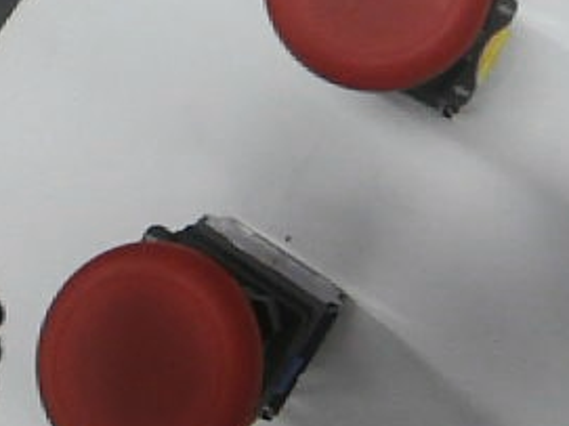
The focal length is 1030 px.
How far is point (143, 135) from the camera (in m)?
0.251
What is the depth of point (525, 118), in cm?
23.6
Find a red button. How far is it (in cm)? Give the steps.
Pixel: (150, 353)
Edges: (38, 363), (261, 363)
Apparent size = 261 - 38 = 223 px
Real size: about 3.7 cm
Distance = focal length * real size / apparent size = 1030 * 3.7 / 223 = 17.1 cm
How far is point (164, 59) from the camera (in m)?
0.252
